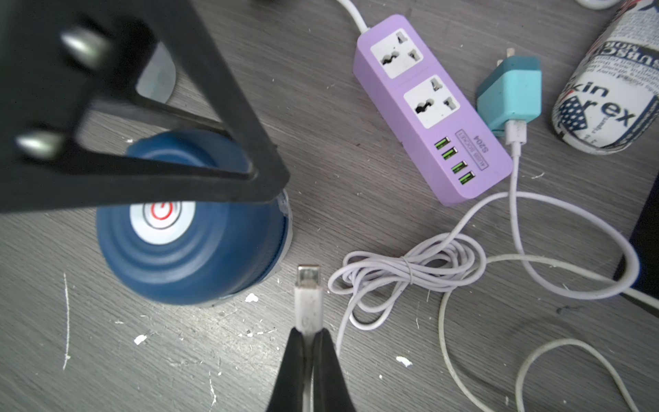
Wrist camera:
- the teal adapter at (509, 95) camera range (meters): 0.169
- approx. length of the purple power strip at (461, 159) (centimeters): 15.5
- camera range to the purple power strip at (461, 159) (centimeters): 17.5
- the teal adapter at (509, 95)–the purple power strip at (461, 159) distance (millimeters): 54
